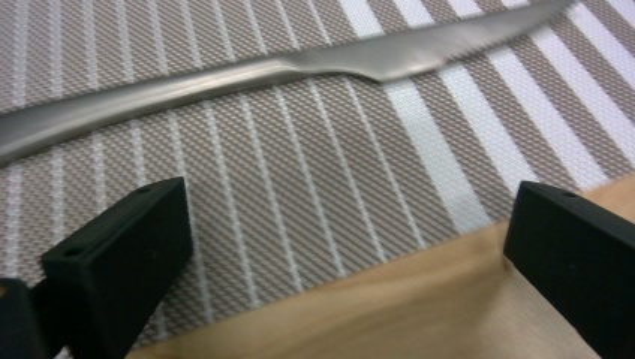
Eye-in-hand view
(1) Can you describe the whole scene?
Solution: A metal table knife lies on a grey-brown woven cloth or mat with white stripes. A smooth light brown surface that looks like wood runs along the bottom of the view. Two black gripper fingers reach in from the lower left and the right.
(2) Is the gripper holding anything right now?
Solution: No, the gripper's fingers are open with nothing held between them.
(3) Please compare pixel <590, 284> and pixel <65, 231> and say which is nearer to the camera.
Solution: Pixel <590, 284>.
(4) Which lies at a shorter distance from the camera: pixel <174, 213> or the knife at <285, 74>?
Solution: Pixel <174, 213>.
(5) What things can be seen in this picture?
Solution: There is a metal knife, a striped woven cloth or mat, a light brown wood-like surface and two black gripper fingers.
